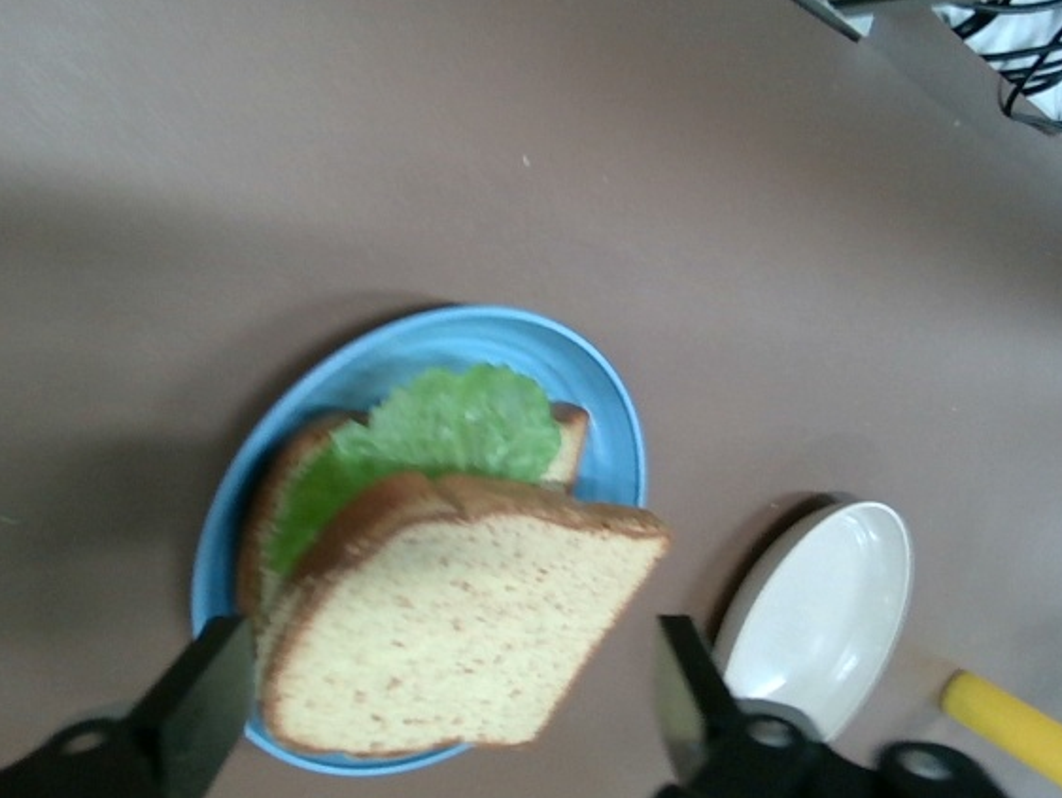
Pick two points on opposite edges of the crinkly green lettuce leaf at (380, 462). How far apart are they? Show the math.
Real span ≈ 10.7 cm
Opposite edges: (286, 497), (549, 401)
Apparent span = √((549 − 286)² + (497 − 401)²) = 280 px
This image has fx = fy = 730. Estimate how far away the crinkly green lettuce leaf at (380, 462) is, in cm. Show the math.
Distance = focal length × real span ÷ apparent span = 730 × 10.7 ÷ 280 = 27.9 cm
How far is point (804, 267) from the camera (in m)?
0.413
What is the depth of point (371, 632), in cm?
23.1
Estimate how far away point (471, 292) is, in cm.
29.9
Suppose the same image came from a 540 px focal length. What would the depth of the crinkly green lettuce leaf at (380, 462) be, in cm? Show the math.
Distance = focal length × real span ÷ apparent span = 540 × 10.7 ÷ 280 = 20.6 cm
